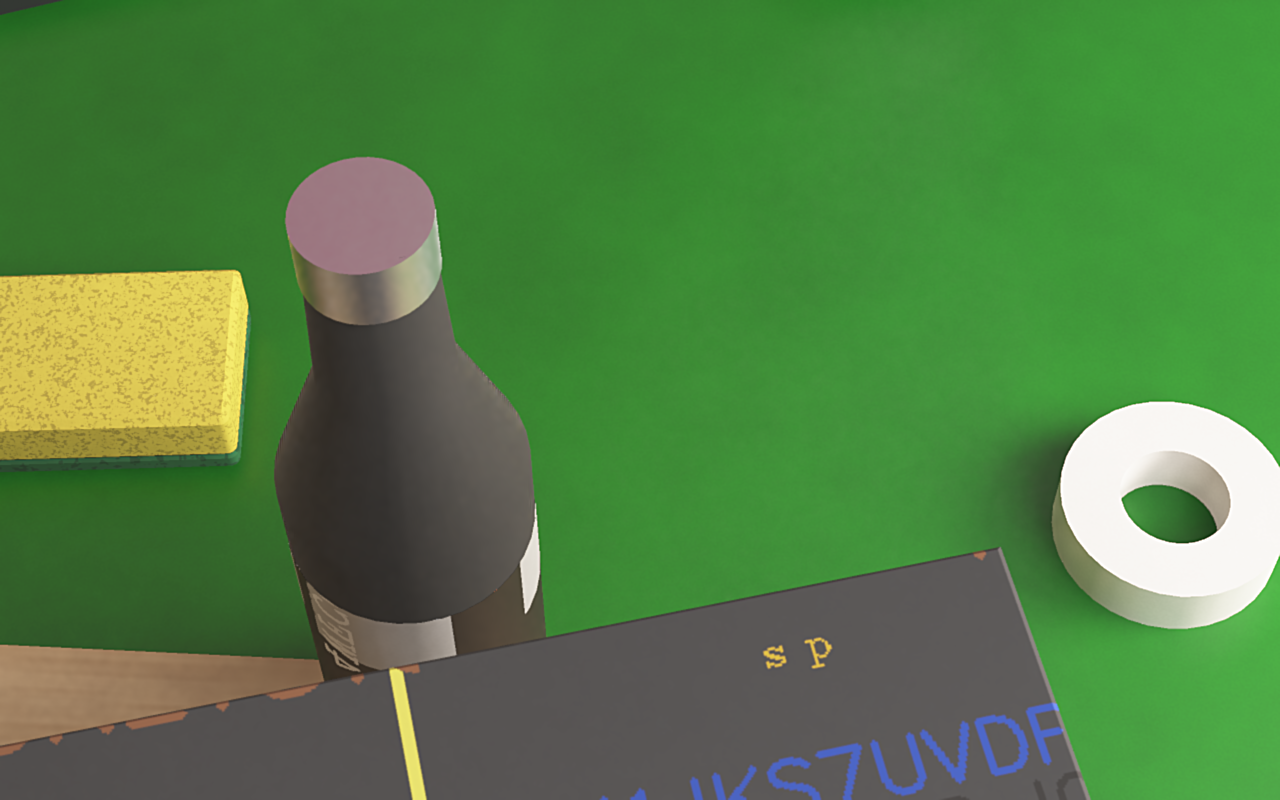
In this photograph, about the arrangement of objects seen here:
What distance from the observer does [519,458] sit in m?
0.541

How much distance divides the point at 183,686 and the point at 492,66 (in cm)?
24.9

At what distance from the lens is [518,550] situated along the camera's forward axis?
55.4 cm

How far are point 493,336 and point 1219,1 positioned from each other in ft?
0.938

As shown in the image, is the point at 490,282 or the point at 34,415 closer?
the point at 34,415

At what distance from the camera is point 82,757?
34.6 centimetres

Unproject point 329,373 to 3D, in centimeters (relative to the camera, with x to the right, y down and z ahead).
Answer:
(-6.6, -0.6, 49.6)

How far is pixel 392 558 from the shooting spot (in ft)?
1.731

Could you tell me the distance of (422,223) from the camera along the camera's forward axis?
469mm

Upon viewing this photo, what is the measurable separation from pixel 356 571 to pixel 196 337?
0.197 meters

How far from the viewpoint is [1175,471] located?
69.9cm

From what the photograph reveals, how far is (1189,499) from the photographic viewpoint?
70.3cm

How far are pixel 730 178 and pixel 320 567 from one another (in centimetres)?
27.8

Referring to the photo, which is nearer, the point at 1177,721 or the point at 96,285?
the point at 1177,721

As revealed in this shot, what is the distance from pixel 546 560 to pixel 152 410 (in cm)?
12.5

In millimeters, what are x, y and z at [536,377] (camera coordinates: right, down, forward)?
(-32, -7, 729)

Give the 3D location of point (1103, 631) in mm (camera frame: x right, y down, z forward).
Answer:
(134, 67, 678)

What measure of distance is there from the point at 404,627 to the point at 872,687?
8.62 inches

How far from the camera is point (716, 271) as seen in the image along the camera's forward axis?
75.1 centimetres

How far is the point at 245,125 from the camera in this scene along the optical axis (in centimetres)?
78.7
